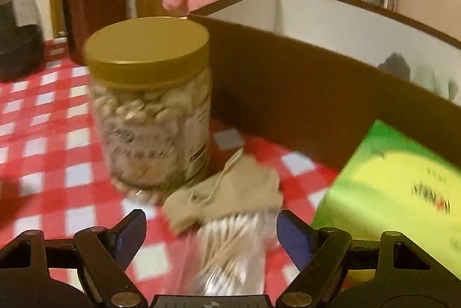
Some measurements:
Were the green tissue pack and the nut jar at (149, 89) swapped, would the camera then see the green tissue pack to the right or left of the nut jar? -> left
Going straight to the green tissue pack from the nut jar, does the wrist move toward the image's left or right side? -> right
